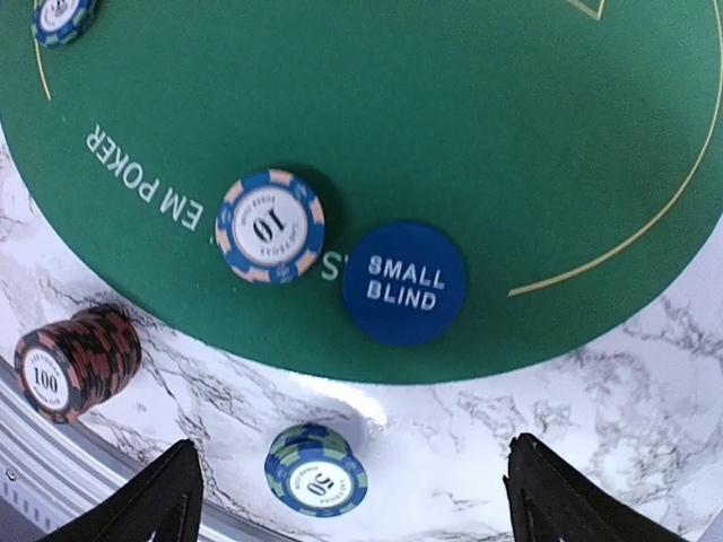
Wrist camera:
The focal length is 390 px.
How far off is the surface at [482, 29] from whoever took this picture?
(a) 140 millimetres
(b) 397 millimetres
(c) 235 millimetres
a
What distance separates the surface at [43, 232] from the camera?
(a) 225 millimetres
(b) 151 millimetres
b
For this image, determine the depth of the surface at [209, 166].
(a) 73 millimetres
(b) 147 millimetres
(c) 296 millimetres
b
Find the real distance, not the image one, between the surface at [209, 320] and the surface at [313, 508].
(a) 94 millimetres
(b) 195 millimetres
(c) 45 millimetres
a
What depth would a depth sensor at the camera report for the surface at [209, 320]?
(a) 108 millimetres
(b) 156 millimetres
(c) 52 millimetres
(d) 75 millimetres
b
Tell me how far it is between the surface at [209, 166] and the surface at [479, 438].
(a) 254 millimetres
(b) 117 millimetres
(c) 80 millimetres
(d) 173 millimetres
d
